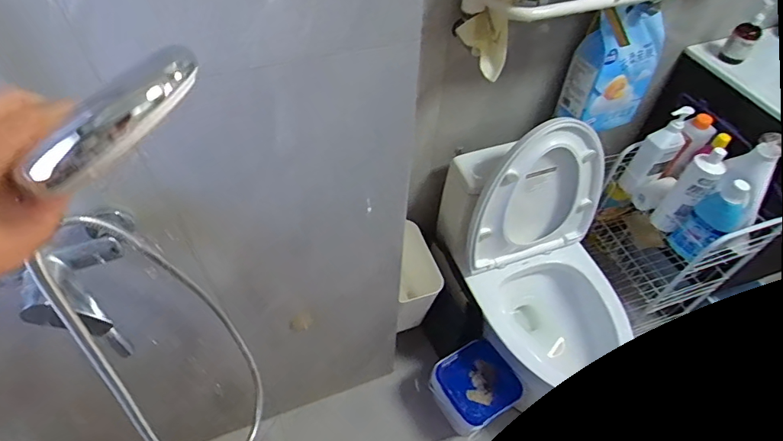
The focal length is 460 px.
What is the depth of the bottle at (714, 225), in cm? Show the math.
Edge pixels: (667, 242), (751, 188)
Actual size ≈ 24.2 cm
Apparent size = √((751 − 667)² + (242 − 188)²) = 100 px
Distance = focal length × actual size / apparent size = 460 × 24.2 / 100 = 111.3 cm
